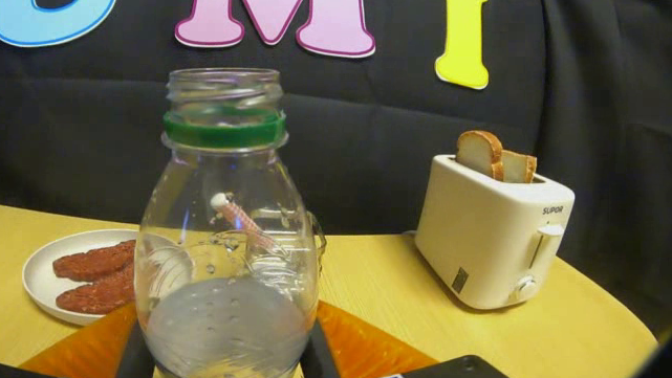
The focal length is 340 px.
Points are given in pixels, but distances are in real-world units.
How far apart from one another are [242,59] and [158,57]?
5.22 inches

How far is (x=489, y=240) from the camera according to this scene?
332mm

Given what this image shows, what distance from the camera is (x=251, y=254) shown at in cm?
8.6

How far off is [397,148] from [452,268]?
0.301 metres

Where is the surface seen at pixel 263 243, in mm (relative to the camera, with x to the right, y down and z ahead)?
(-18, 17, 88)

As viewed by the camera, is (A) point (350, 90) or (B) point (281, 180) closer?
(B) point (281, 180)

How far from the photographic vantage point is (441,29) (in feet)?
1.968

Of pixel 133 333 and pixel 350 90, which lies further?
pixel 350 90

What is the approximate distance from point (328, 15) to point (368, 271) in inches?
18.04

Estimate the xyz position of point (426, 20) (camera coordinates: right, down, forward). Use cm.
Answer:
(20.1, -36.0, 58.1)

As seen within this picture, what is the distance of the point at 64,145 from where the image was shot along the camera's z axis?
42.4 centimetres

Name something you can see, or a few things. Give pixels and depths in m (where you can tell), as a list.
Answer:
- clear plastic bottle [225, 264]
- cream toaster [493, 234]: 0.329 m
- white plate [43, 274]: 0.273 m
- clear glass cup [277, 248]

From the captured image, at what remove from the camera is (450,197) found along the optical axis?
1.341 feet

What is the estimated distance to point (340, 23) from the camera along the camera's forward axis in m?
0.518

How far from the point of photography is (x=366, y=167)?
1.987 feet

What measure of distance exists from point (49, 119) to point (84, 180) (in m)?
0.136

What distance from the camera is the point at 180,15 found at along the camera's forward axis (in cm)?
42.6
